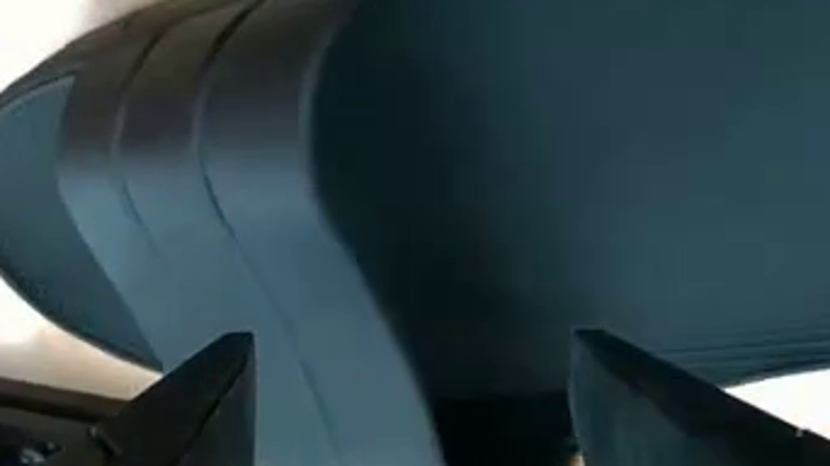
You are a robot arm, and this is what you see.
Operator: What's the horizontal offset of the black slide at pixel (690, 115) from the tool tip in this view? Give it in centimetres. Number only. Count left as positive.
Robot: -5.2
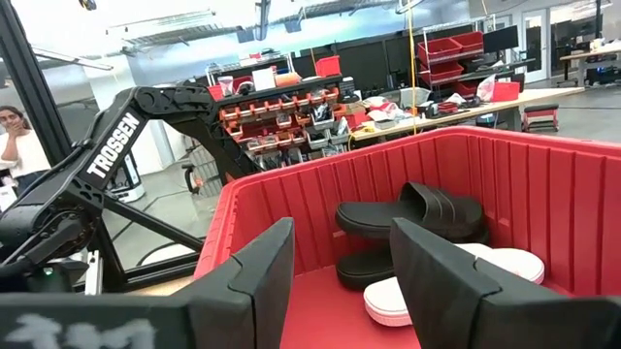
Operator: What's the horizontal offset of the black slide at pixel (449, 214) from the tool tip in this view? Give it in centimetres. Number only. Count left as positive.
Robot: -19.6
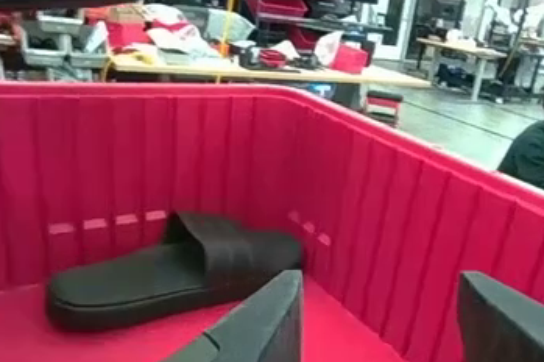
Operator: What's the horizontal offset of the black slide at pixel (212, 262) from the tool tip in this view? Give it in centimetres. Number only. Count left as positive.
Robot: 13.1
